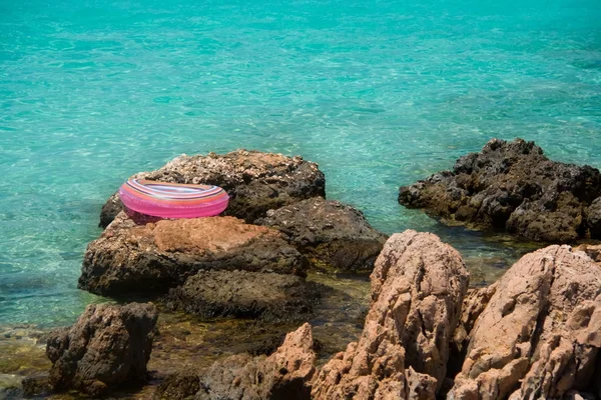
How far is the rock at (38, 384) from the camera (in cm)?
730.5
